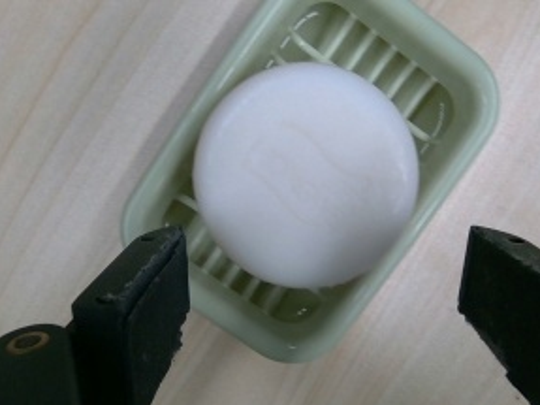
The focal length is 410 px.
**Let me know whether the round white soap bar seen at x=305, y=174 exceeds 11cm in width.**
No.

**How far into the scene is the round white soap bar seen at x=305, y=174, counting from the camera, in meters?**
Roughly 0.114m.

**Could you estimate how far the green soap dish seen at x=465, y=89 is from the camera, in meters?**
Roughly 0.134m.

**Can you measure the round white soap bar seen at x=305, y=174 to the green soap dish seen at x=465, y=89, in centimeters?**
Roughly 6.4cm.

